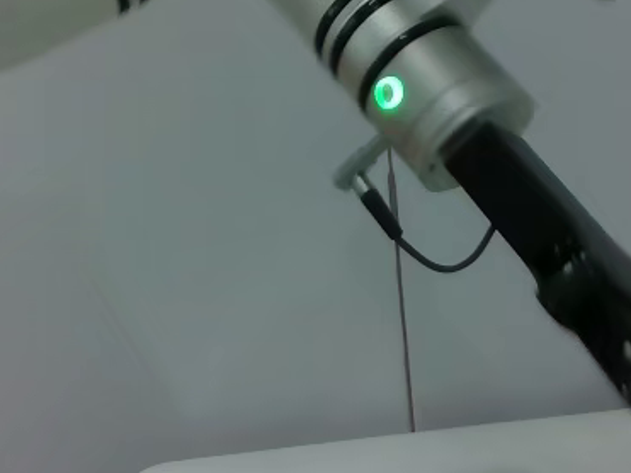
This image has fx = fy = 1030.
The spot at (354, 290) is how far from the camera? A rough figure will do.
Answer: about 84cm
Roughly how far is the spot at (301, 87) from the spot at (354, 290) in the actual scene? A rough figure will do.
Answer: about 17cm
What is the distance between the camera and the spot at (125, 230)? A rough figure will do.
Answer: about 82cm
